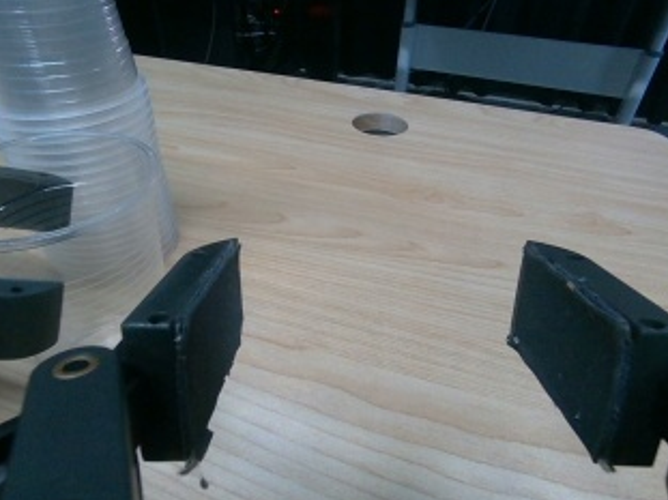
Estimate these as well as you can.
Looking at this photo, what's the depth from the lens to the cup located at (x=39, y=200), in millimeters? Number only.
193

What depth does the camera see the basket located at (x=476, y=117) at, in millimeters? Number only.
no basket in view

